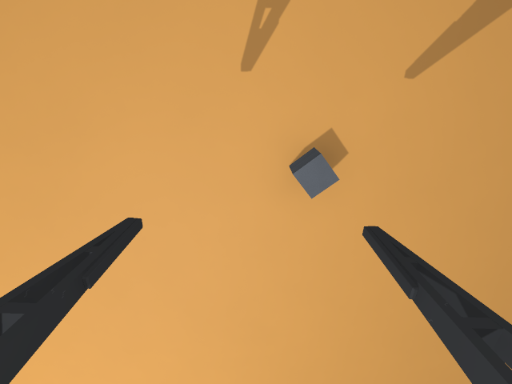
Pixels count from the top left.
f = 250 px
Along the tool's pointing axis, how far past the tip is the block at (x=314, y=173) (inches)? About 3.3 inches along the axis.
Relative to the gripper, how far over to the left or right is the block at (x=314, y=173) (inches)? 1.8 inches to the right, more or less.
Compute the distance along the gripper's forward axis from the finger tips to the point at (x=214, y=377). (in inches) 4.1 inches more.
